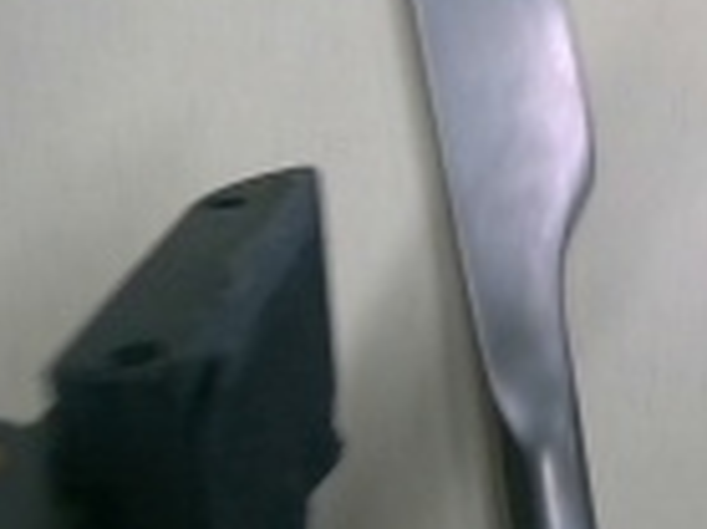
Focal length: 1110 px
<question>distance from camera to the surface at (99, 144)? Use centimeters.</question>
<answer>Approximately 14.0 cm.</answer>
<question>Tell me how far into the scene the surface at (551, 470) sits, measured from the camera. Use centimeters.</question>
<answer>The depth is 14.6 cm.</answer>
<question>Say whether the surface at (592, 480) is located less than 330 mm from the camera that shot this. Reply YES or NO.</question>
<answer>YES</answer>
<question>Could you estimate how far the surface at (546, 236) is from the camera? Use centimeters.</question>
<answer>Roughly 14.9 cm.</answer>
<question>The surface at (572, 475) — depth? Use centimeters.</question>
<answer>Around 14.6 cm.</answer>
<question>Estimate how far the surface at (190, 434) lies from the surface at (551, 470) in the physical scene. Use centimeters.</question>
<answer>I get 8.3 cm.</answer>
